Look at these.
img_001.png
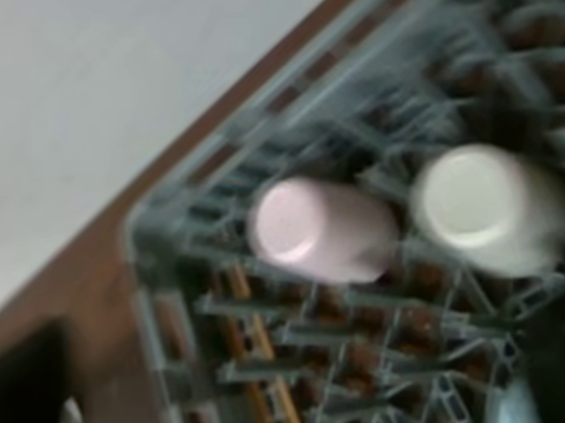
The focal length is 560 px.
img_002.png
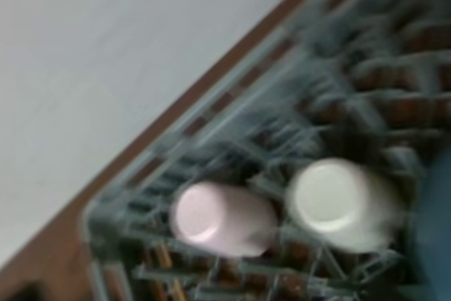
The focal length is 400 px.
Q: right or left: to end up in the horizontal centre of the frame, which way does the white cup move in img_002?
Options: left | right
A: left
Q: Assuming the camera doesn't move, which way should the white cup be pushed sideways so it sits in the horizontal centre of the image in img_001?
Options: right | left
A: left
